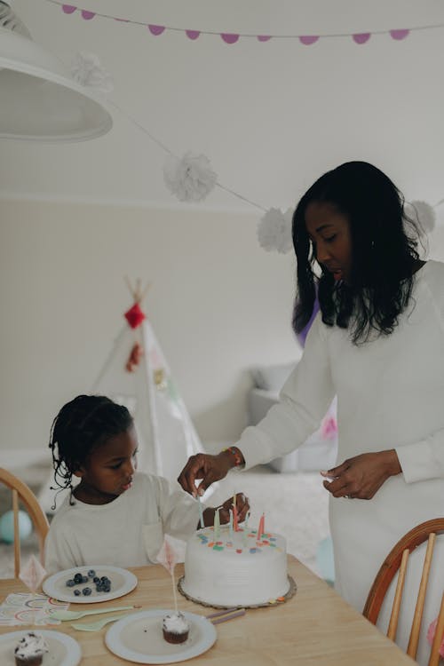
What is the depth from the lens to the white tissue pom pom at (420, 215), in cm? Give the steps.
Opposite edges: (422, 200), (422, 234)
Physical span parallel to the image plane ~ 11.1 cm
Apparent span = 234 - 200 = 34 px
Focal length ~ 660 px
Distance from the camera = focal length * physical span / apparent span = 660 * 11.1 / 34 = 215.5 cm
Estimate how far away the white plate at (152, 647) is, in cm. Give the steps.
Opposite edges: (104, 636), (217, 636)
Physical span parallel to the image plane ~ 17.5 cm
Apparent span = 217 - 104 = 113 px
Distance from the camera = focal length * physical span / apparent span = 660 * 17.5 / 113 = 102.2 cm
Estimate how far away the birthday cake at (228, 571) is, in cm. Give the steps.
Opposite edges: (180, 583), (290, 583)
Physical span parallel to the image plane ~ 19.6 cm
Apparent span = 290 - 180 = 110 px
Distance from the camera = focal length * physical span / apparent span = 660 * 19.6 / 110 = 117.6 cm
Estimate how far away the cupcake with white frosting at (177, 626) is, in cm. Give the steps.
Opposite edges: (176, 612), (176, 644)
Physical span parallel to the image plane ~ 4.9 cm
Apparent span = 644 - 612 = 32 px
Distance from the camera = focal length * physical span / apparent span = 660 * 4.9 / 32 = 101.1 cm
